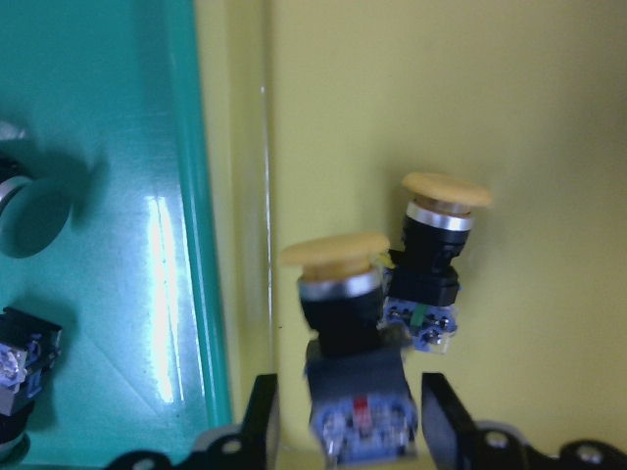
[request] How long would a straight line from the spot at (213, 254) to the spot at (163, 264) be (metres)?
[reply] 0.042 metres.
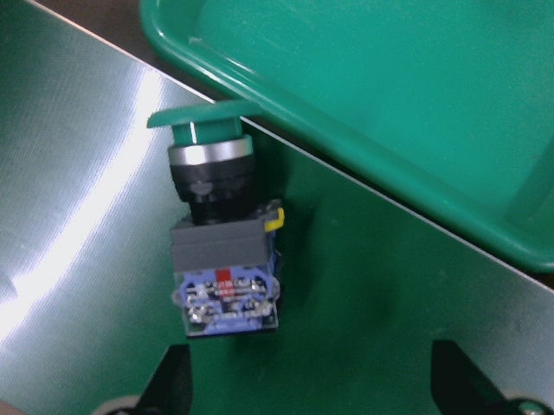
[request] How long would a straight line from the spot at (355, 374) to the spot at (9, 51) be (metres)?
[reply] 0.185 metres.
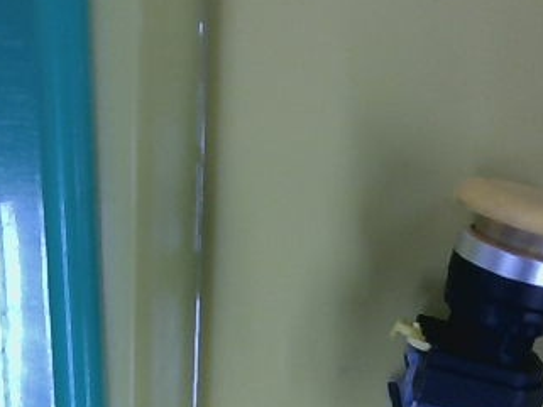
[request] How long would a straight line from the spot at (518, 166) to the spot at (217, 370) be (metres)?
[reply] 0.098 metres.
